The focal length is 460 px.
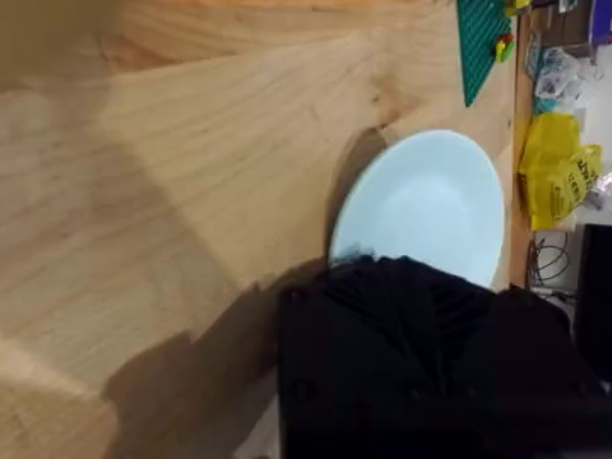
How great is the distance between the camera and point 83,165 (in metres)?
0.099

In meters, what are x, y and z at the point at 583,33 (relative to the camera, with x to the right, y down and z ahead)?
(0.862, -0.611, 1.532)

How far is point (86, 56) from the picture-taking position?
0.321 feet

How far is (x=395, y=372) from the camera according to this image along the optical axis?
0.120 m

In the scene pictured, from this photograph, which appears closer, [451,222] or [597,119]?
[451,222]

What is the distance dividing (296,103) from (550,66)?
1.857 meters

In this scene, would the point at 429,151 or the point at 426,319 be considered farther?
the point at 429,151

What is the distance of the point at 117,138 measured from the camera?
0.106 metres

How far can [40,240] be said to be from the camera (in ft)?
0.302

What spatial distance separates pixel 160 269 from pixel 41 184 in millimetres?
38

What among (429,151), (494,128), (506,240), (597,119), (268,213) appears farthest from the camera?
(597,119)

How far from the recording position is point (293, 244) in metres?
0.175

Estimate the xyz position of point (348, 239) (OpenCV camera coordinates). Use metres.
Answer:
(0.018, 0.004, 0.203)

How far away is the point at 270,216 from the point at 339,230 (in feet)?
0.131

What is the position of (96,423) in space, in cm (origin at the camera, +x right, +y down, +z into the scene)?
(-5.0, 4.7, 10.7)

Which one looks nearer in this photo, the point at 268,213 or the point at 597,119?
the point at 268,213

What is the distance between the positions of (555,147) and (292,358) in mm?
1741

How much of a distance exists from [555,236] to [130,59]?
215.1 centimetres

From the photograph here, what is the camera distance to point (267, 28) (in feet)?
0.496

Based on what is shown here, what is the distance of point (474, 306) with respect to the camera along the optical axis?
5.71 inches

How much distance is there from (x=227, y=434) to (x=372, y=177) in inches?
4.55

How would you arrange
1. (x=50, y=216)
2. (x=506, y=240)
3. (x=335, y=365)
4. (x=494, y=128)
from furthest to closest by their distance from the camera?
(x=506, y=240) > (x=494, y=128) > (x=335, y=365) > (x=50, y=216)

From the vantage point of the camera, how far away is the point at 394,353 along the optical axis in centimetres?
12.7
